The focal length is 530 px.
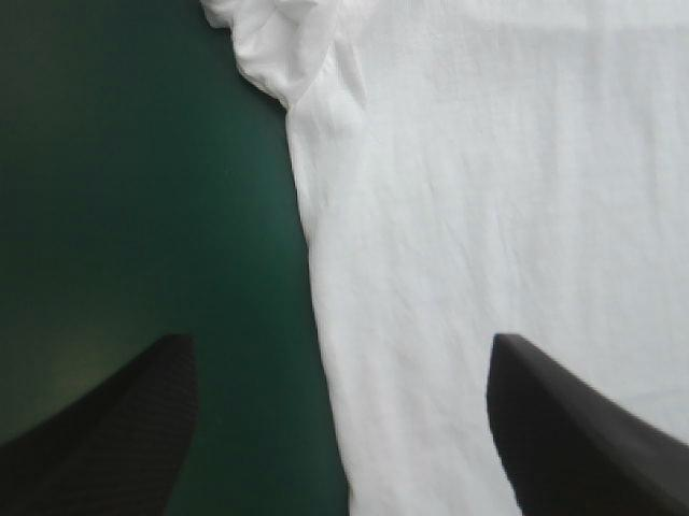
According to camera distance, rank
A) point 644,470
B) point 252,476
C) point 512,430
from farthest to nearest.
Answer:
point 252,476 > point 512,430 > point 644,470

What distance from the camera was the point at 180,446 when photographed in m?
0.111

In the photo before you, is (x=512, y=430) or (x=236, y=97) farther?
(x=236, y=97)

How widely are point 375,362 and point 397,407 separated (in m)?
0.025

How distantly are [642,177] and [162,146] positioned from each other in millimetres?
264

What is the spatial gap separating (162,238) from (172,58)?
99 mm

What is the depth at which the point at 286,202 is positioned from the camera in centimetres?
29.2

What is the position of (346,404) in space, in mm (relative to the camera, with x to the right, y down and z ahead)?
(3, 90, 277)

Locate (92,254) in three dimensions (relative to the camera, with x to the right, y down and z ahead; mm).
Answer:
(-132, 12, 286)

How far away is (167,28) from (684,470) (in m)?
0.303

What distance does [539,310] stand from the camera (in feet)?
0.945

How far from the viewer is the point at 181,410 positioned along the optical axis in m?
0.110

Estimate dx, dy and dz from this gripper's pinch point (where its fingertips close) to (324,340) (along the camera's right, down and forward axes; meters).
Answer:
(-0.010, 0.026, 0.161)

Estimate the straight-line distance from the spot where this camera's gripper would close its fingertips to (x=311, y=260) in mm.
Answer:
172

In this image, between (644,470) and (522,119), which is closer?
(644,470)

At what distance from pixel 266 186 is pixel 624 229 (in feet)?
0.648

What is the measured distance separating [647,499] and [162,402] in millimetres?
78

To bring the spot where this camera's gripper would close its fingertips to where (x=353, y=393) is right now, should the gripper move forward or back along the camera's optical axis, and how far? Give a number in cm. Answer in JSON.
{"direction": "forward", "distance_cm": 15.4}

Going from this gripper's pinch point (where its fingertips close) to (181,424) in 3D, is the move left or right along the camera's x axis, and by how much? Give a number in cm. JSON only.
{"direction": "left", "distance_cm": 3.4}

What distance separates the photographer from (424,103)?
29.6 centimetres

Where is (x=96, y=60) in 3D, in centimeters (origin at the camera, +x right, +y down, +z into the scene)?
(-13.3, -9.3, 29.3)

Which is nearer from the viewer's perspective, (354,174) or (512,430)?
(512,430)

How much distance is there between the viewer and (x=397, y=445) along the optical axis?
273 mm

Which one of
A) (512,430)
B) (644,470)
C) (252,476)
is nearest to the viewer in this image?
(644,470)

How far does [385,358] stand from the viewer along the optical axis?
0.906ft

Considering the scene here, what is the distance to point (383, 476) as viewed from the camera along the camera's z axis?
0.279 metres

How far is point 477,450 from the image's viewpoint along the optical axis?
28.3 centimetres
